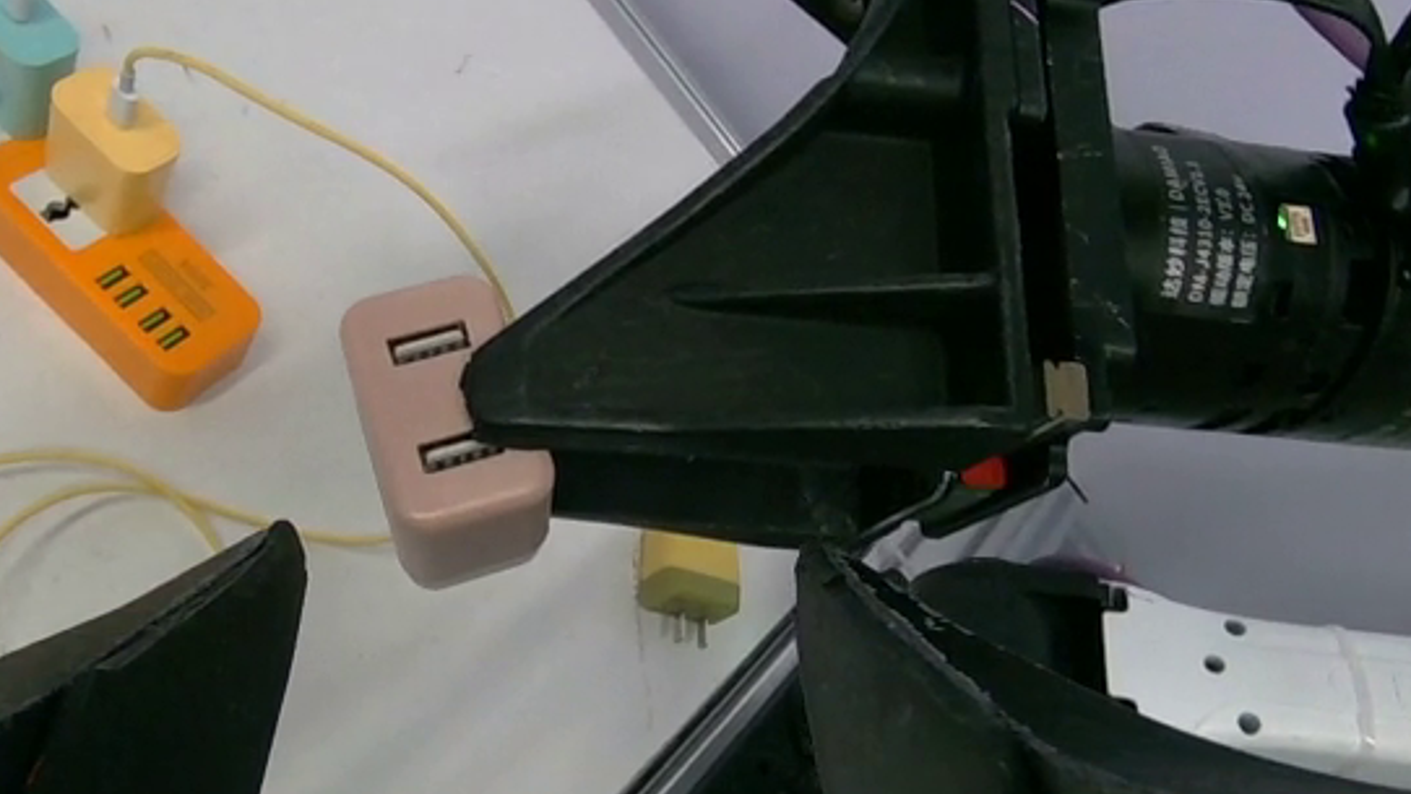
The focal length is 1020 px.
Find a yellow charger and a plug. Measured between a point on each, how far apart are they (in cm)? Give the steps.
Yellow charger: pixel (685, 574), depth ≈ 45.5 cm
Plug: pixel (467, 503), depth ≈ 14.9 cm
Difference across the image ≈ 8.0 cm
Depth difference = 45.5 - 14.9 = 30.6 cm
Total distance = √(difference across the image² + depth difference²) = √(8.0² + 30.6²) = 31.6 cm
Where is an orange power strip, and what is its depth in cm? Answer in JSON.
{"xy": [149, 300], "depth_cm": 37.7}
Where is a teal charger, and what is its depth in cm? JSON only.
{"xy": [9, 61], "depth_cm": 34.7}
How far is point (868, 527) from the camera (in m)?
0.200
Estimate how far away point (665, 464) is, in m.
0.201
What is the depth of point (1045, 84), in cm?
15.9
